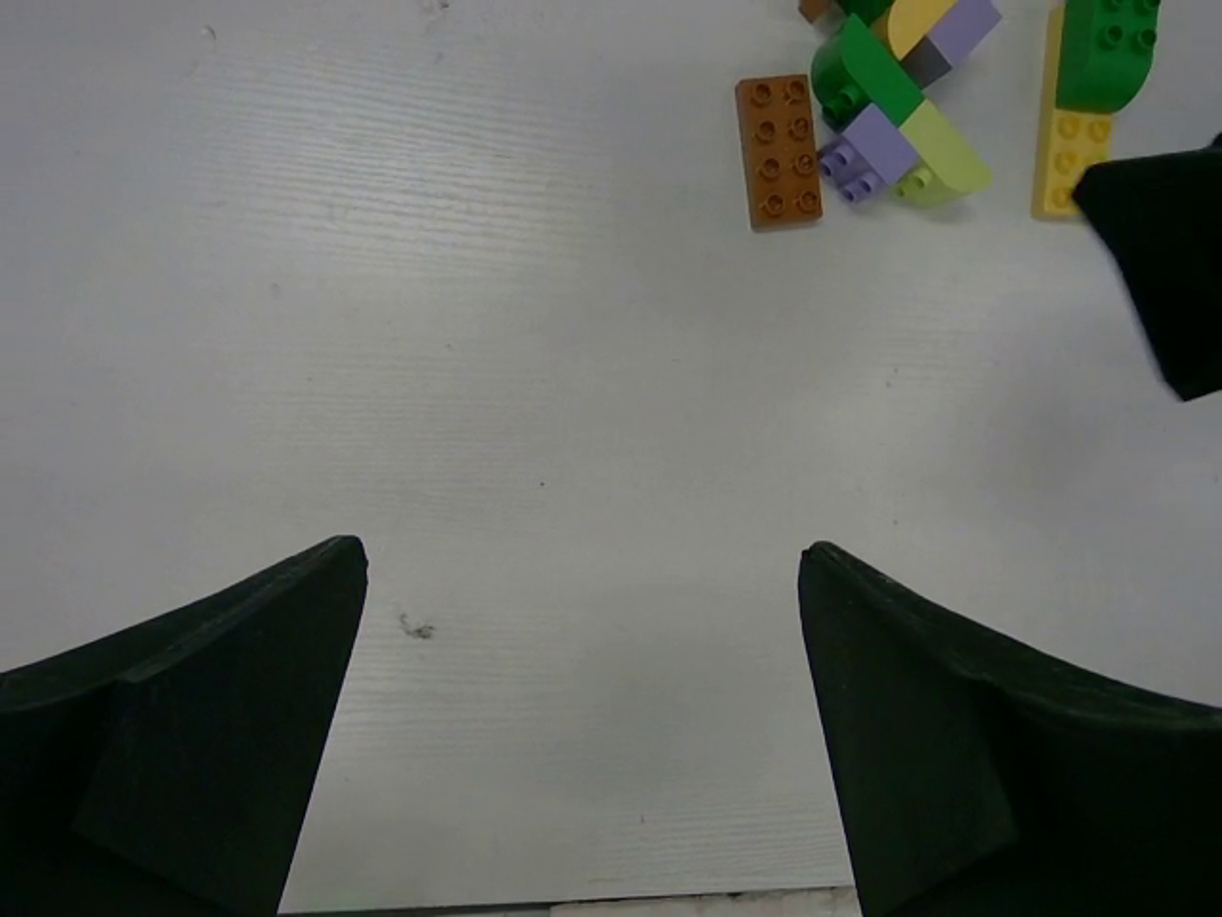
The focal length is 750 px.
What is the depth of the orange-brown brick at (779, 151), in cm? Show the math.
Real size ≈ 6.4 cm
Opposite edges: (771, 78), (788, 224)
Size in the image = √((788 − 771)² + (224 − 78)²) = 147 px
Depth = focal length × real size / size in the image = 750 × 6.4 / 147 = 32.7 cm
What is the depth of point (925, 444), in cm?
36.3
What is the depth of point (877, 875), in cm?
10.5
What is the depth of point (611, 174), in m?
0.330
